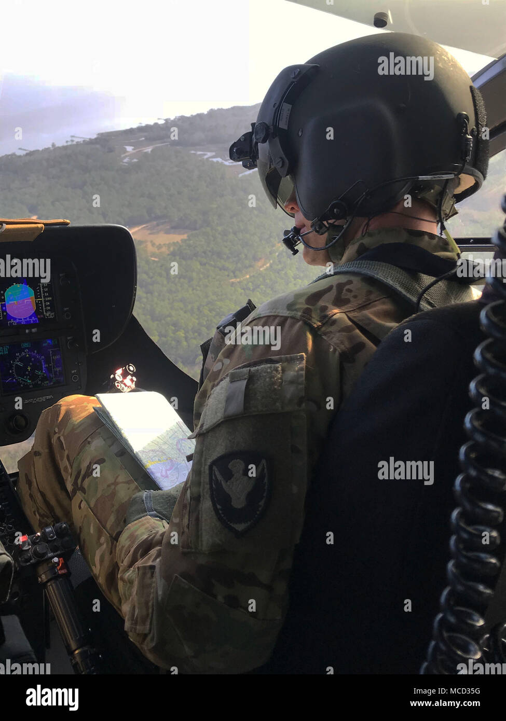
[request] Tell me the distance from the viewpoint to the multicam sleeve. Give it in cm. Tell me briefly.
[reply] It's 92.6 cm away.
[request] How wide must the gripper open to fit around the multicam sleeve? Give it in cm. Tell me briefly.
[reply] Looks like 17.2 cm.
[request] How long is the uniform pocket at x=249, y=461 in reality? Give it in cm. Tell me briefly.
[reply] 20.6 cm or so.
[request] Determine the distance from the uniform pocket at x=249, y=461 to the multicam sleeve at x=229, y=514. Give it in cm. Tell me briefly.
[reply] ~6.1 cm
